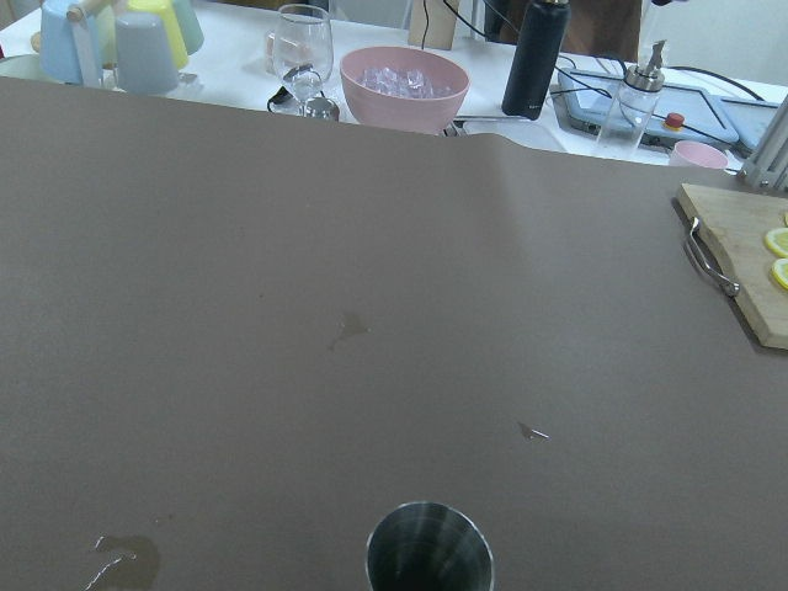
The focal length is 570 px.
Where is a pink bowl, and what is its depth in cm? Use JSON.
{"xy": [425, 116], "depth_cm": 79.9}
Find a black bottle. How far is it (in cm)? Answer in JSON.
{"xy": [546, 21], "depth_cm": 89.7}
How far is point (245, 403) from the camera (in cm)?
38.4
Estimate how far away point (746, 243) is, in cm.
57.6
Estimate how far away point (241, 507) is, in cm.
33.0
